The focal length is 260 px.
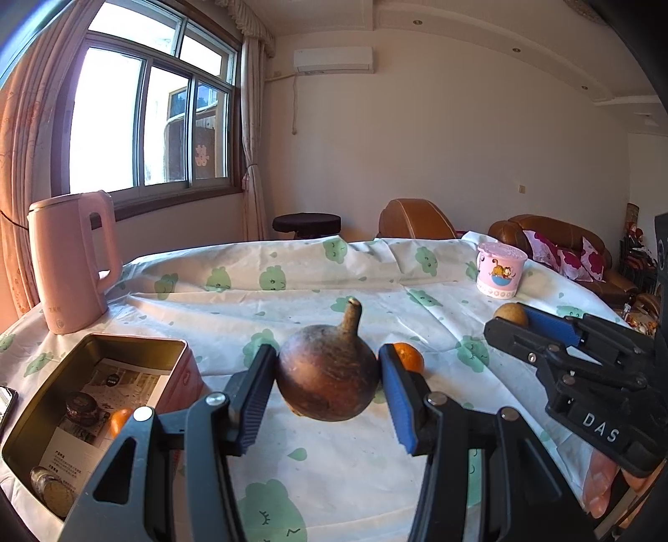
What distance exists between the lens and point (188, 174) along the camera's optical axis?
5.027ft

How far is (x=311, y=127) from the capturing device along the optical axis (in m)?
2.19

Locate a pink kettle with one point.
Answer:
(71, 261)

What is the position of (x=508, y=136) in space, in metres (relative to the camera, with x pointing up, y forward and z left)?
(1.596, 1.856, -1.938)

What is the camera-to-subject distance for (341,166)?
232.0 cm

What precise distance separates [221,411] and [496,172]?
2957 millimetres

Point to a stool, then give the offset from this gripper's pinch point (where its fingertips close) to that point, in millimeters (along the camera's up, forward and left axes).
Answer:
(307, 223), offset (533, 1885, 156)

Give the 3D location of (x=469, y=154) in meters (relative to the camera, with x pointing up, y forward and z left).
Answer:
(1.326, 2.047, -1.452)

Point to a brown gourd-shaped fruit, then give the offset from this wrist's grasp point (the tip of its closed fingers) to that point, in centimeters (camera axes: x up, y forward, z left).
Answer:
[328,382], offset (-0.4, -3.4, -0.1)

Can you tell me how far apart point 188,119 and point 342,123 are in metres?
1.45

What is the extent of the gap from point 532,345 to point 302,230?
204.5 cm

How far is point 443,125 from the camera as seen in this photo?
1.98m

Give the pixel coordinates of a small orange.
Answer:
(120, 420)

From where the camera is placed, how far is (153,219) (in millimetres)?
1186

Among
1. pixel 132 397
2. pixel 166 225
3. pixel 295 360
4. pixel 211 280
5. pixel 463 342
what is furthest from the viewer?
pixel 166 225

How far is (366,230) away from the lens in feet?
8.33

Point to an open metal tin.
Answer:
(94, 392)

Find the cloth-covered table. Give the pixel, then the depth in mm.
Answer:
(334, 463), 149 mm

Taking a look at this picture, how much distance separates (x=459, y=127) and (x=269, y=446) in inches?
111.82

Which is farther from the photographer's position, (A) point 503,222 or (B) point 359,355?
(A) point 503,222

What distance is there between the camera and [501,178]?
2070 millimetres

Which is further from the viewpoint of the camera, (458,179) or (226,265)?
(458,179)

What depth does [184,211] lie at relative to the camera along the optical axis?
57.32 inches
